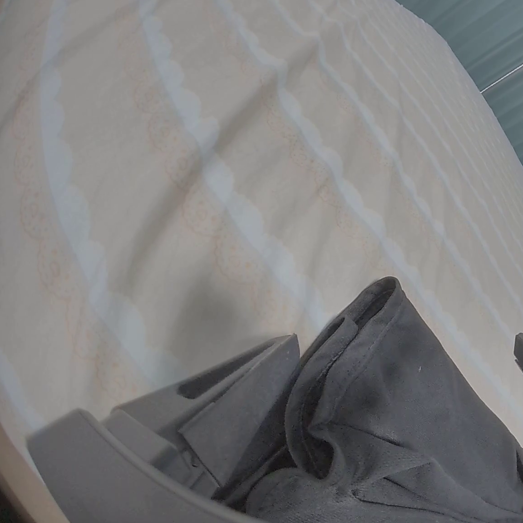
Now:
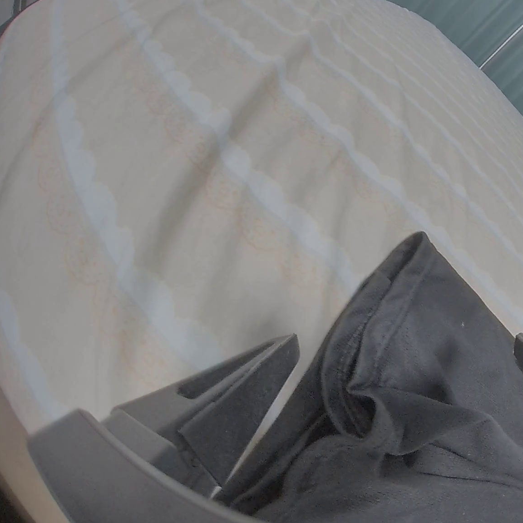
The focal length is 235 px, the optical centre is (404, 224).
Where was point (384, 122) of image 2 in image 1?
[377, 149]
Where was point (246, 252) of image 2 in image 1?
[219, 283]
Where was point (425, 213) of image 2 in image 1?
[401, 251]
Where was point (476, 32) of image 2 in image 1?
[485, 56]
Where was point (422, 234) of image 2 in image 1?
[395, 281]
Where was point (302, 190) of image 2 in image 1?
[282, 220]
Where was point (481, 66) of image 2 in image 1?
[482, 90]
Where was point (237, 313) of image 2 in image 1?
[207, 345]
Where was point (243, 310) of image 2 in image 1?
[212, 343]
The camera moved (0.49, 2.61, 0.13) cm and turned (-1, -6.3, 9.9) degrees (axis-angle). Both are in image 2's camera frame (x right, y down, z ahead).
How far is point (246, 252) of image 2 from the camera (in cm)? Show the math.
In image 1: (219, 283)
Lens distortion: too large to triangulate
Depth ~ 9.8 cm
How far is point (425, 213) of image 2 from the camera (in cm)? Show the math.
In image 1: (401, 251)
Lens distortion: small
Corrected for the turn = (401, 251) rotated by (1, 6.3, -9.9) degrees = (431, 245)
Parallax in y = 245 - 213 = 32 px
Pixels from centre = 245 - 224 = 21 px
Depth = (focal length * move down - pixels from centre * move ahead) / parallax = (235 * 2.61 - 21 * 0.13) / 32 = (613.35 - 2.73) / 32 = 610.62 / 32 = 19.1 cm
